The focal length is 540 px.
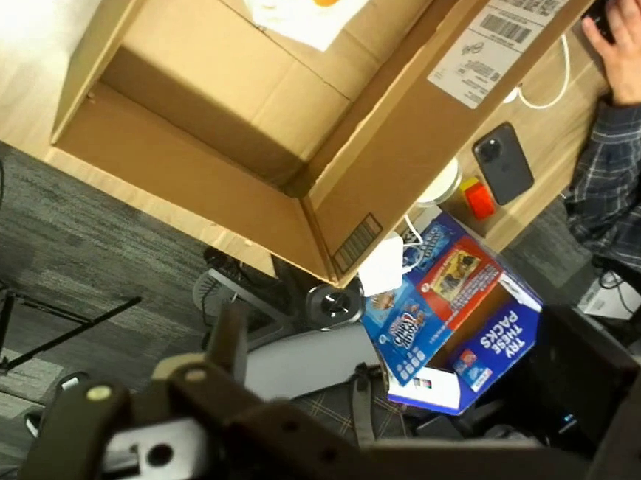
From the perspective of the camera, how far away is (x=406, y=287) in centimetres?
90.0

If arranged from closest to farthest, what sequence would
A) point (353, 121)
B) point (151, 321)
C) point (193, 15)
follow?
1. point (193, 15)
2. point (353, 121)
3. point (151, 321)

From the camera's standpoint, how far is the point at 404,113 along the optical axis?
2.238ft

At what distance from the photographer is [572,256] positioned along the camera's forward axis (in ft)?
7.319

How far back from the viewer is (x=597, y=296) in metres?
2.349

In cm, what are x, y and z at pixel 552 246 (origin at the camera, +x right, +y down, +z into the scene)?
(90.5, 2.7, 217.3)

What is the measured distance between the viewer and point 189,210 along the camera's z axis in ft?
1.764

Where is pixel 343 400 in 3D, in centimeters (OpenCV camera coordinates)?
(5.6, 40.6, 136.8)

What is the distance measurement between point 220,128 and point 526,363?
217.6 centimetres

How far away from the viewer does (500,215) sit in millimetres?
1026

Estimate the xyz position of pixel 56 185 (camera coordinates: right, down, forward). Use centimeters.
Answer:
(-73.5, -15.2, 147.2)

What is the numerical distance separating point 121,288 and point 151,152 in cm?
124.6

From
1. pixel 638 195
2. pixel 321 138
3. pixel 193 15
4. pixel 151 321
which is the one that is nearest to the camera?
pixel 193 15

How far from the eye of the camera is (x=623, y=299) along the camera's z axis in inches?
94.61

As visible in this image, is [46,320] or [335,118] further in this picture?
[46,320]

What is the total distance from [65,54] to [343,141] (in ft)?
1.233

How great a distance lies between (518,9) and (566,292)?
78.63 inches

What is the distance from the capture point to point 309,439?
0.288 feet

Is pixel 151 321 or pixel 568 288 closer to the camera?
pixel 151 321

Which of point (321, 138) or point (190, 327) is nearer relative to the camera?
point (321, 138)

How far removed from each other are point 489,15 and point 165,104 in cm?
42.0

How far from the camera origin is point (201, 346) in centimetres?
194.7

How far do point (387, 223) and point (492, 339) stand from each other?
407mm
